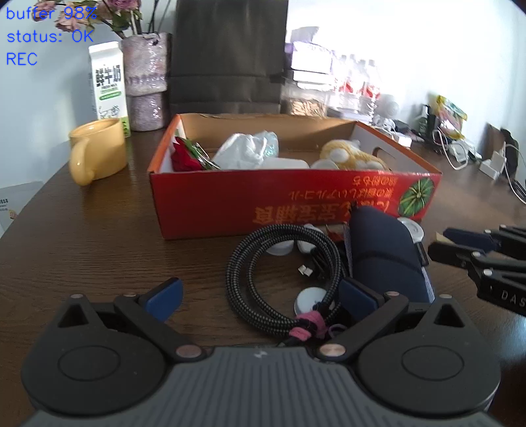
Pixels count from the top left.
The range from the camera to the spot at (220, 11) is 39.4 cm.
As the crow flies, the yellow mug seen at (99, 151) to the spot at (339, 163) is 34.4 cm.
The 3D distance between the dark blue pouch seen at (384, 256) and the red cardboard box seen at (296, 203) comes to 9.6 cm.
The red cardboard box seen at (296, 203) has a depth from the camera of 22.5 cm.
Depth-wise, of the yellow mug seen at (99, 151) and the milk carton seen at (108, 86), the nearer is the yellow mug.
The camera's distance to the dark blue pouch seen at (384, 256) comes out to 15.9 cm.
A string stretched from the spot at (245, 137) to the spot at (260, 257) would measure 16.7 cm.
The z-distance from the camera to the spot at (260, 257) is 21.6 cm.
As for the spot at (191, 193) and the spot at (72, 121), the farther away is the spot at (72, 121).
